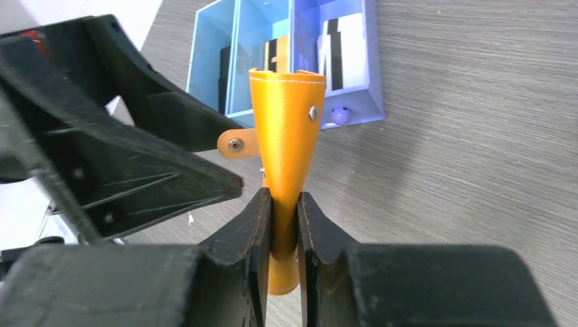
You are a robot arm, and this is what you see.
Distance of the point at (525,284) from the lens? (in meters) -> 0.032m
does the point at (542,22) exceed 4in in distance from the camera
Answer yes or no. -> yes
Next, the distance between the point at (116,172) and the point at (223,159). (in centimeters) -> 25.6cm
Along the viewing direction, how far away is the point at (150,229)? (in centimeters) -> 45.1cm
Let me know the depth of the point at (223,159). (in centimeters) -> 40.6cm
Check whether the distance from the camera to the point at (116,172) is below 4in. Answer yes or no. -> no
